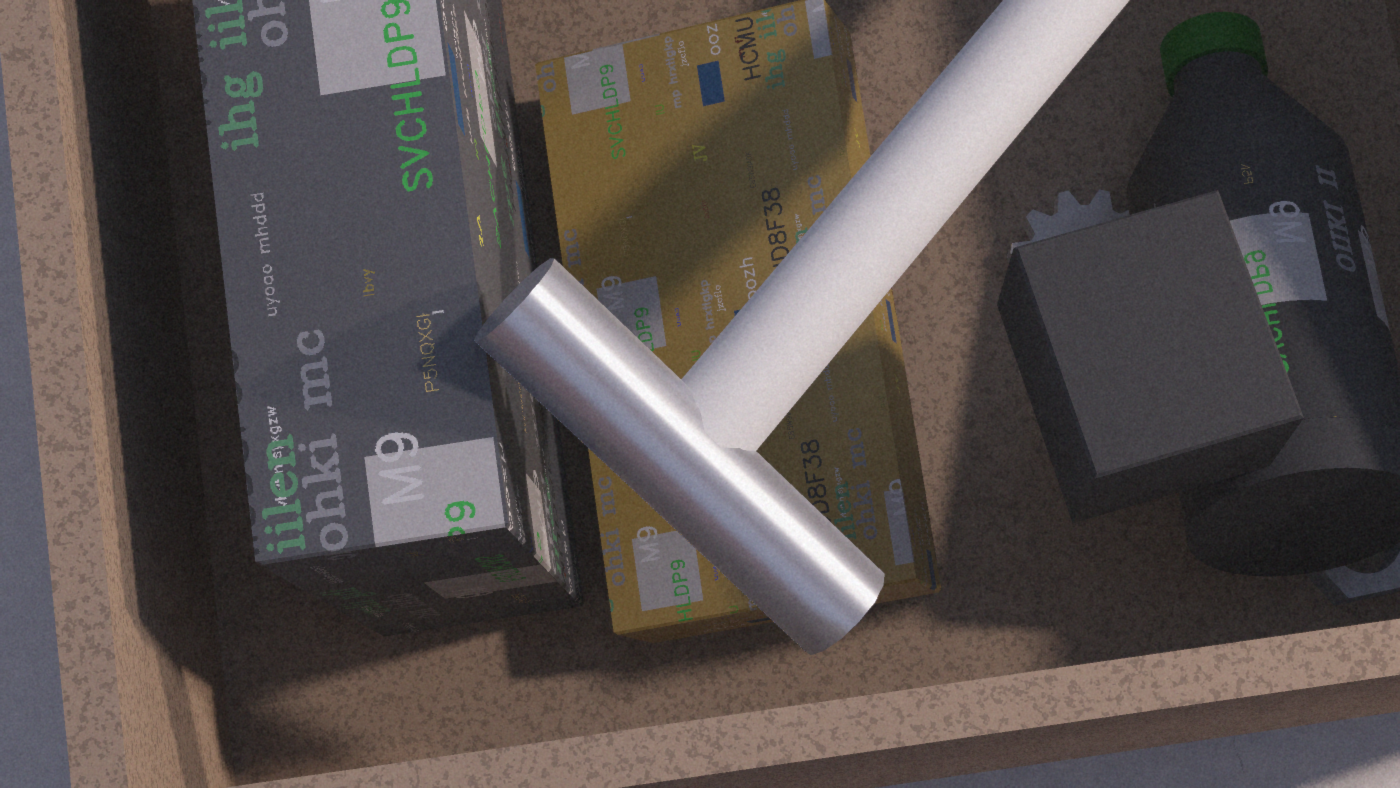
To fit around the box seen at (1146, 356), the fingers should spread 7 cm.
